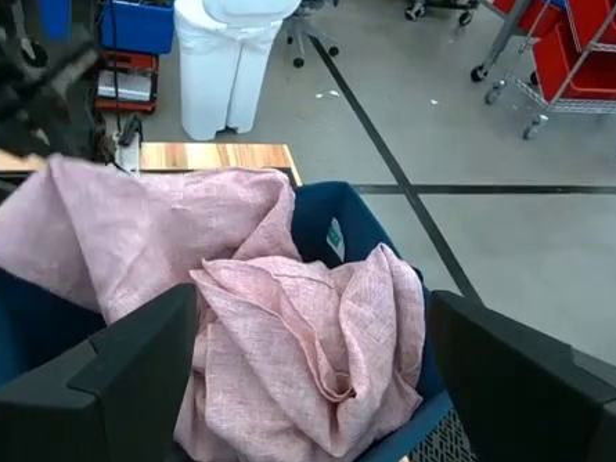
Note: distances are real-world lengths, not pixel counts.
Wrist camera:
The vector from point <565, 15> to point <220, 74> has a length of 2.15 m.
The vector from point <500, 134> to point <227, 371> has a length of 2.82 m.
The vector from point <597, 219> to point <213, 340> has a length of 2.56 m.
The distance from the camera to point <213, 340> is 0.41 m.
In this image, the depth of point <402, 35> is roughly 3.68 m.
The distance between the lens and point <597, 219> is 2.42 m.
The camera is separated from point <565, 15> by 2.75 m.
